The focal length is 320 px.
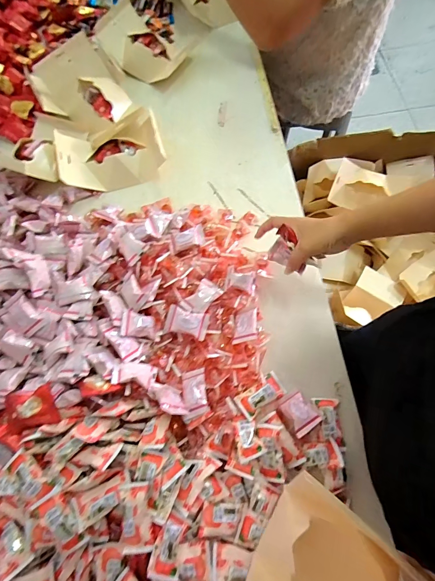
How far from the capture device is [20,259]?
0.470m

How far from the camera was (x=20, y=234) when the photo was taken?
1.860 feet

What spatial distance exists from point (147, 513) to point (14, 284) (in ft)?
1.210

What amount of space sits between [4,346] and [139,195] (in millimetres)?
356

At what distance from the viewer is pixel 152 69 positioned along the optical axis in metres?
0.722

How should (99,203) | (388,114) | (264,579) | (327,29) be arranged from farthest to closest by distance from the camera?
(388,114) > (327,29) > (99,203) > (264,579)

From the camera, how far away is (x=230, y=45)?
2.459 feet

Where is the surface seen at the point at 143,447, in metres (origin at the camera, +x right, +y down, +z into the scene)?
(-0.097, 0.206, 0.418)

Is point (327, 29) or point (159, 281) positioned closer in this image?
point (159, 281)

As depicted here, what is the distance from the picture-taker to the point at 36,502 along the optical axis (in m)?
0.401

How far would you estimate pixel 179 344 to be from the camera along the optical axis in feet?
1.682

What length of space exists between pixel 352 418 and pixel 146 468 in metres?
0.298

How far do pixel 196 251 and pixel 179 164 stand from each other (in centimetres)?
19.9

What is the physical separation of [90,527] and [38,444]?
123 millimetres

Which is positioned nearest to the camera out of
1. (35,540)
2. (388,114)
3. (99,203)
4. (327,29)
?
(35,540)

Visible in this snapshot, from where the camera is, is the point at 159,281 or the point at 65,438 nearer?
the point at 65,438

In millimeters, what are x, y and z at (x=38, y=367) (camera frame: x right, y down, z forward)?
(-273, 116, 484)

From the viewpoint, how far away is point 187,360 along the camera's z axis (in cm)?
49.0

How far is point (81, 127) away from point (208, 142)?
0.885ft

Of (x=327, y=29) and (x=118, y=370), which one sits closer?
(x=118, y=370)

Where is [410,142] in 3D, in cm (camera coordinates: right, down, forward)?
(54.5, -41.9, 90.0)

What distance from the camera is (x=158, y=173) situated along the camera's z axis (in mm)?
630

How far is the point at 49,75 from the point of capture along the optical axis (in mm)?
658
